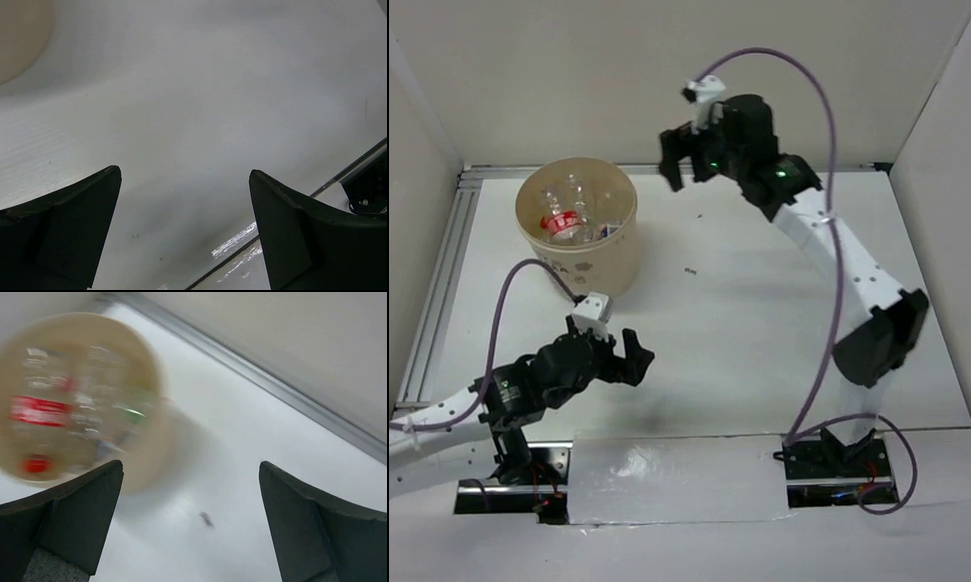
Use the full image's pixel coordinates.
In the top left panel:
sideways move to the bin at (x=17, y=36) ... left by 19.5cm
forward reach from fingertips to the bin at (x=17, y=36) ... 18.3cm
